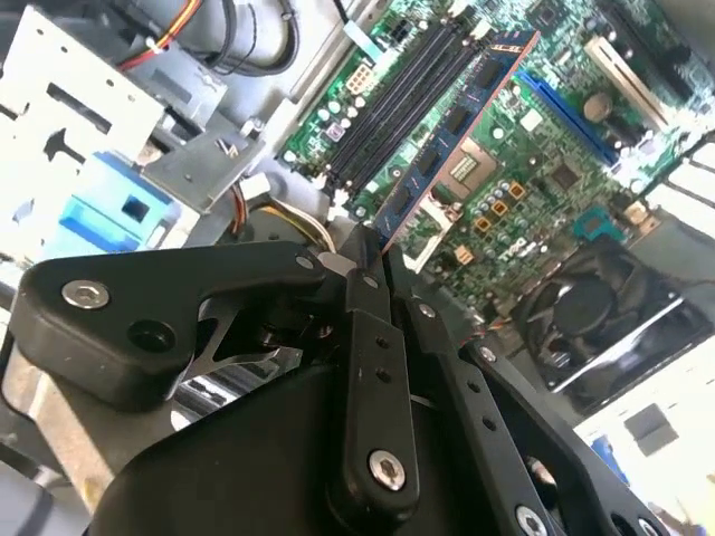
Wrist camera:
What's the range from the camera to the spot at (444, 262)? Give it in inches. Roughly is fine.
The camera sees the spot at (444, 262) at a depth of 15 inches.

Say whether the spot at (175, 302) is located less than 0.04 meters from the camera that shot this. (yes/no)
no

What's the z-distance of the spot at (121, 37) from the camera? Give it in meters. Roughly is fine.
Looking through the camera, the spot at (121, 37) is about 0.28 meters away.

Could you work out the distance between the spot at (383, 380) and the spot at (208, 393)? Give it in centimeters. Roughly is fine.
Measured point to point, the spot at (383, 380) and the spot at (208, 393) are 21 centimeters apart.

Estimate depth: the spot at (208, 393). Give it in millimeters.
In this image, the depth of the spot at (208, 393) is roughly 263 millimeters.

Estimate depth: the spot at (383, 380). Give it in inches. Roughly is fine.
The range from the camera to the spot at (383, 380) is 3 inches.

